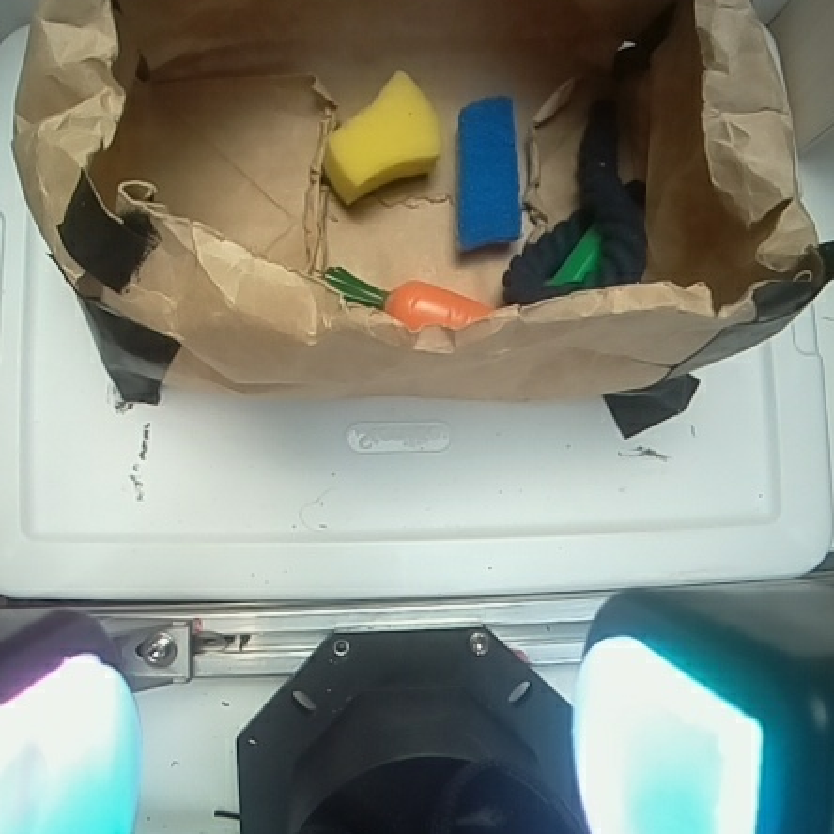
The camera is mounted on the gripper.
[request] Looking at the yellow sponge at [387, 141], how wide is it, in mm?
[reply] 35 mm.
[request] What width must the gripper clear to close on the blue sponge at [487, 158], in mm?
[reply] 27 mm.
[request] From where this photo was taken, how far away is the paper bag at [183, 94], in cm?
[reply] 30.3 cm.
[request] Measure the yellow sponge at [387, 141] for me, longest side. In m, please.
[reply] 0.058 m.
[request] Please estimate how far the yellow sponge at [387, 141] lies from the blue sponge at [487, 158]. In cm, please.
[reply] 4.7 cm.
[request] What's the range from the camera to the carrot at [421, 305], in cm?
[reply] 27.4 cm.
